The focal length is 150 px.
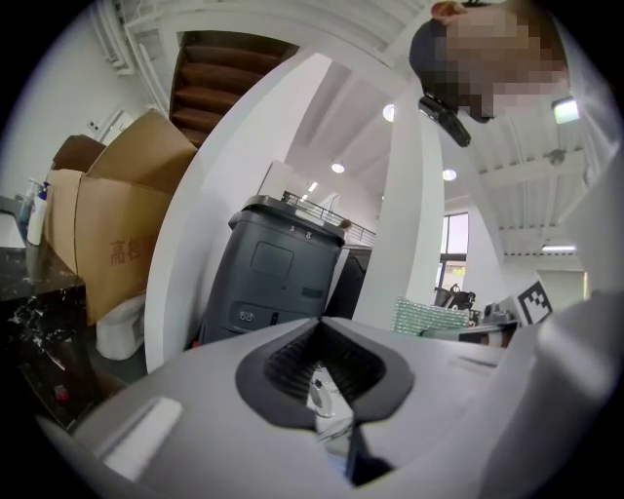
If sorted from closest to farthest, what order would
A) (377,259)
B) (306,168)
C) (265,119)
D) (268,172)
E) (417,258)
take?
1. (417,258)
2. (377,259)
3. (265,119)
4. (268,172)
5. (306,168)

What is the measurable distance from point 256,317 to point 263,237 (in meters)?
0.328

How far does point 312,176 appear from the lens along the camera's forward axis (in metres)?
5.173

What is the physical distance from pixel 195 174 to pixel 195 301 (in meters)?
0.619

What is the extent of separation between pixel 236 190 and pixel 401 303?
977 mm

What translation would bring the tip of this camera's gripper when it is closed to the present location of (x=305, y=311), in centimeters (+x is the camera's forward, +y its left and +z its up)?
(53.1, 5.1, -24.0)

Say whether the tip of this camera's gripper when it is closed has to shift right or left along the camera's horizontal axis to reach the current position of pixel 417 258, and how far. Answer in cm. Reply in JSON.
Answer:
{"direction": "right", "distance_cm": 35.6}

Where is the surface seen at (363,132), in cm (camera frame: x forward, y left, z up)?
(356.4, -142.6, 343.5)

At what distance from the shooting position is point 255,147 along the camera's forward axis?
80.2cm

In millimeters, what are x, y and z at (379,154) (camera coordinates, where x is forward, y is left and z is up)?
(4008, -2071, 2993)

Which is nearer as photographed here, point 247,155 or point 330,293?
point 247,155

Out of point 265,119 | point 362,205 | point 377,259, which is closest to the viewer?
point 377,259

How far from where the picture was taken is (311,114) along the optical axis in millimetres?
3381

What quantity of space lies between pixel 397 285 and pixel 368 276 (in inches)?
6.99

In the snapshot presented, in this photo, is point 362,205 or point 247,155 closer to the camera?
point 247,155

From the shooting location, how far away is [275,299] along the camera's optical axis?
0.576 m

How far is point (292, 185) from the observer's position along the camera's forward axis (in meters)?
5.603

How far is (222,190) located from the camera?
0.612m

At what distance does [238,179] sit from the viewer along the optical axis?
76.1cm

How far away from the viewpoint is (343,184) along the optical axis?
5308 millimetres

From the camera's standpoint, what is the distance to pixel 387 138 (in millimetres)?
3499

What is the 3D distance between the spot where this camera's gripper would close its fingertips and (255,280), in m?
0.508

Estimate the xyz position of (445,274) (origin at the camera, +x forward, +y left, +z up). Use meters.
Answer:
(4.765, -5.290, -1.087)

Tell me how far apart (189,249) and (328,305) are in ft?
2.800

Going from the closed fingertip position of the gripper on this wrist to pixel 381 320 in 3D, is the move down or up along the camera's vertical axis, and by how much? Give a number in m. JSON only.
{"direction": "down", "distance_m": 0.219}

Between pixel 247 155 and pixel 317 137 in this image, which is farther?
pixel 317 137

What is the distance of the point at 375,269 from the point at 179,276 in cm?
80.8
